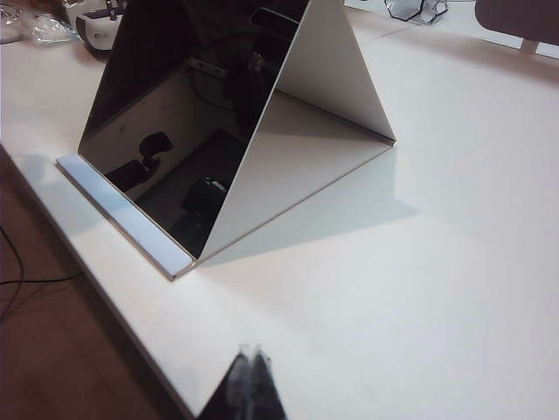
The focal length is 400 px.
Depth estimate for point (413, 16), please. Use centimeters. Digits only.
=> 75.9
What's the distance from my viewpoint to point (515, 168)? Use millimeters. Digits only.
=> 367
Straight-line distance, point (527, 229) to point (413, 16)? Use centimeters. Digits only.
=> 59.9
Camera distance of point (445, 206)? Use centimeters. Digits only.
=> 32.2
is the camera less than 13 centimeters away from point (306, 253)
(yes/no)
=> No.
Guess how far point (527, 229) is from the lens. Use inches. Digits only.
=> 11.9
